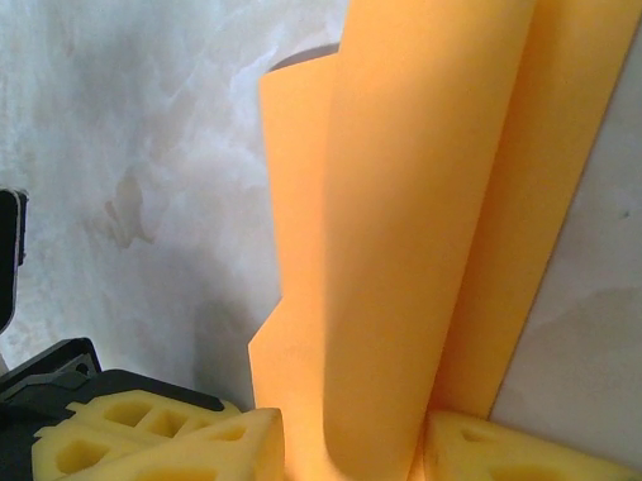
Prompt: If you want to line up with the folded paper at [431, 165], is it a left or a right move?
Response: It's right for the folded paper at [431, 165].

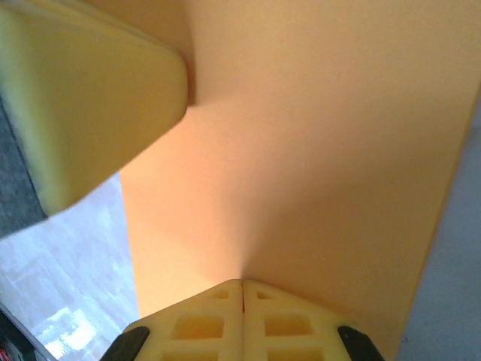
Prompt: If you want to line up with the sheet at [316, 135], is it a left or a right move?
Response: It's right for the sheet at [316, 135].

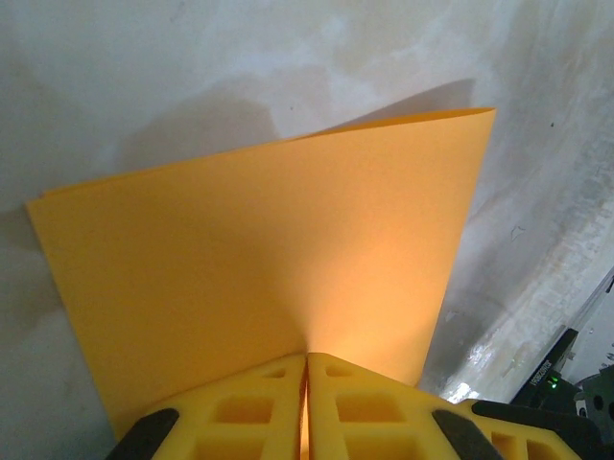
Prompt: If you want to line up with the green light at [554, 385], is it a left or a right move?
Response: It's right for the green light at [554, 385].

